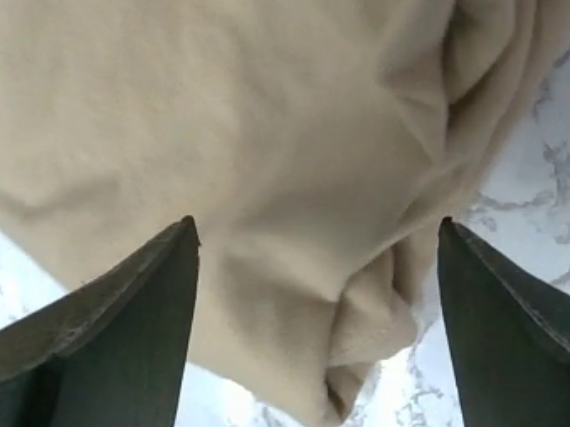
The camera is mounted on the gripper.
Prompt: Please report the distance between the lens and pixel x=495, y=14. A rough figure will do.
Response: 12 cm from the camera.

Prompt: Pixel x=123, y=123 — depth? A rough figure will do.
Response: Close to 19 cm.

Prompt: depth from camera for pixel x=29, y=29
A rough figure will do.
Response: That's 19 cm.

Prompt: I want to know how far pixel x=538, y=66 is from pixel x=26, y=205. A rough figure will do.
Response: Roughly 17 cm in a straight line.

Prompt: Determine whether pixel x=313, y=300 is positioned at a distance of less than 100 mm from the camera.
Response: nope

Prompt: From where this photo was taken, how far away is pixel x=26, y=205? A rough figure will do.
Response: Roughly 23 cm from the viewpoint.

